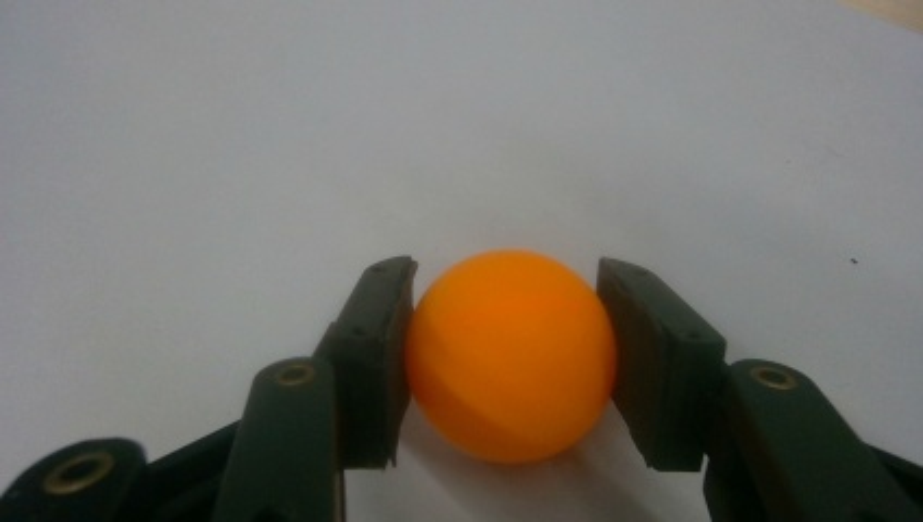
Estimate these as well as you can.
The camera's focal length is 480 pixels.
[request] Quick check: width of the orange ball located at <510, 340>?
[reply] It measures about 3.6 cm.
